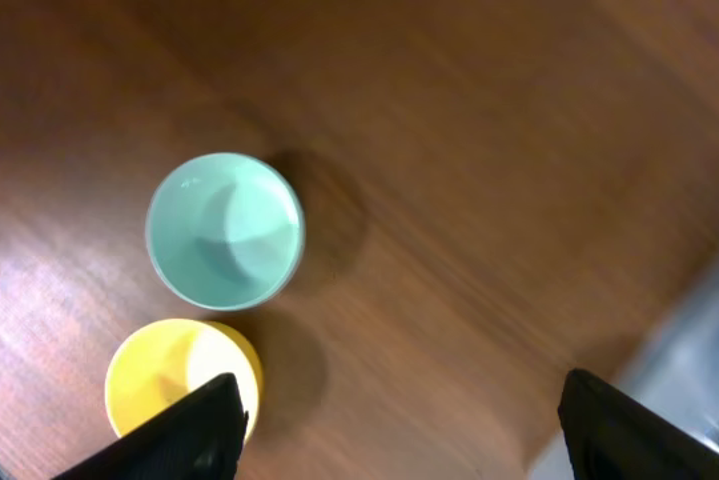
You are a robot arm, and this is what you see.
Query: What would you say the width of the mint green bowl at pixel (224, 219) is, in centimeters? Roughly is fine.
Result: 12 cm
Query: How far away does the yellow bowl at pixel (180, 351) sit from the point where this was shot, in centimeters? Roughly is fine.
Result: 37 cm
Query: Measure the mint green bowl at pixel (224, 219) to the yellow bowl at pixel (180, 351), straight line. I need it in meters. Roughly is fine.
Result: 0.12 m
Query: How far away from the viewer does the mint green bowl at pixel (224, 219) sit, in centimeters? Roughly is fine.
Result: 37 cm
